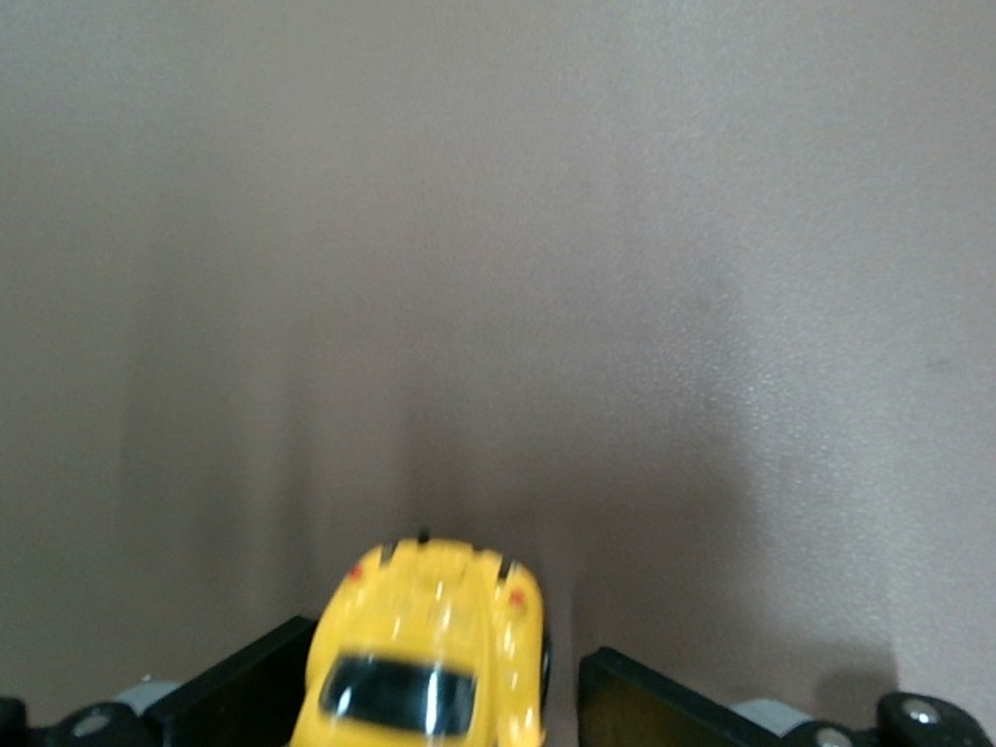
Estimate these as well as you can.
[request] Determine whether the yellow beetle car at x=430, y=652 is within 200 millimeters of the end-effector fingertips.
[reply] Yes
